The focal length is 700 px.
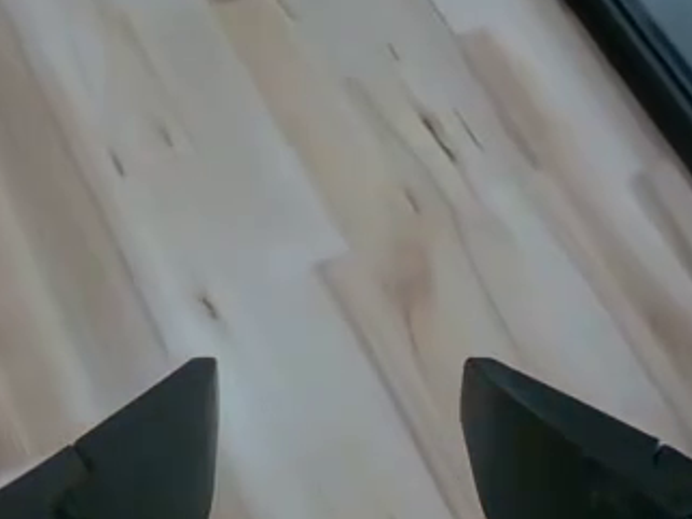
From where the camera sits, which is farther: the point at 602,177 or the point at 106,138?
the point at 602,177

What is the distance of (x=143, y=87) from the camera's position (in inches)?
12.74

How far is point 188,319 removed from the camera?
0.287 m

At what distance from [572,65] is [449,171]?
126mm

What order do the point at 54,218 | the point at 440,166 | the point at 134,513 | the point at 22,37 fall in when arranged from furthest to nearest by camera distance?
the point at 440,166 → the point at 22,37 → the point at 54,218 → the point at 134,513

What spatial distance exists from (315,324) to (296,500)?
0.075 meters

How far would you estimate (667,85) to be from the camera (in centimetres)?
43.0

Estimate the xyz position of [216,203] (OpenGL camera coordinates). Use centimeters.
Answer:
(-5.9, 2.5, -31.3)

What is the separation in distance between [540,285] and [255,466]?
17.1 cm

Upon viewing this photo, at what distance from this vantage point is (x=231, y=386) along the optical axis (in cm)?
28.2

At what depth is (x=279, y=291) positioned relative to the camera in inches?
12.08

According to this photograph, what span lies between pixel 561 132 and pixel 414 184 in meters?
0.106

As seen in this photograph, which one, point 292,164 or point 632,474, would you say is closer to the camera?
point 632,474

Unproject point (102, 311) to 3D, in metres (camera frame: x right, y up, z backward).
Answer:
(-0.099, -0.021, -0.275)

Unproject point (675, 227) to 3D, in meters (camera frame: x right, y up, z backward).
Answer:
(0.182, 0.018, -0.409)

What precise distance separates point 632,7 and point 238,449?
359 mm

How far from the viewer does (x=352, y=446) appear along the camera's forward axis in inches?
11.46

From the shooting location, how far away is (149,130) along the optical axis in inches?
12.44

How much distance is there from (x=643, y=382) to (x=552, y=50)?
20.2 centimetres

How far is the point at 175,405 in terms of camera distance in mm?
84

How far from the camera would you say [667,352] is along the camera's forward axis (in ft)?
1.216

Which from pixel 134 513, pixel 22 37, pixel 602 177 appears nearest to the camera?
pixel 134 513
